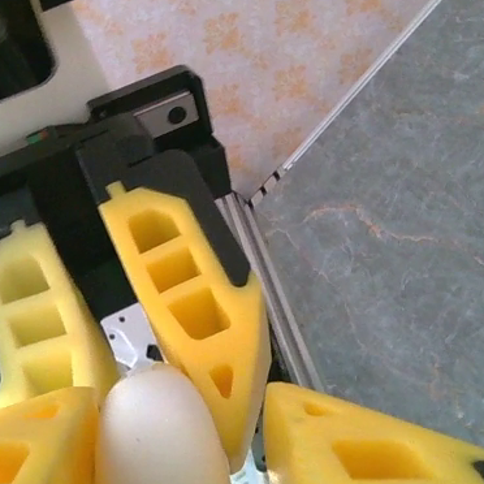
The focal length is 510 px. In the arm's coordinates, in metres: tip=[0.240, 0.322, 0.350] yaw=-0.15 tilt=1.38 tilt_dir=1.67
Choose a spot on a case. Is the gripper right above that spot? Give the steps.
Case: at (154, 454)
Going straight down, the gripper lands at: (180, 406)
Gap right in the image ≈ 0.007 m (as if seen from straight overhead; perspective puts the point's pixel left of the landing spot)
Gap up in the image ≈ -0.012 m
Image right, in the arm's axes = (cos(yaw), sin(yaw)) = (cos(-0.15), sin(-0.15)) = (0.989, -0.149)
Image up, in the arm's axes = (-sin(yaw), cos(yaw)) = (0.149, 0.989)
Move = gap right × image right + gap up × image up = 0.007 × (0.989, -0.149) + (-0.012) × (0.149, 0.989) = (0.005, -0.013) m
New position = tip + move = (0.240, 0.322) + (0.005, -0.013) = (0.245, 0.309) m
Length of the move = √(0.005² + (-0.013)²) = 0.014 m
Lined up (within 0.02 m)? 0.014 < 0.02, so yes
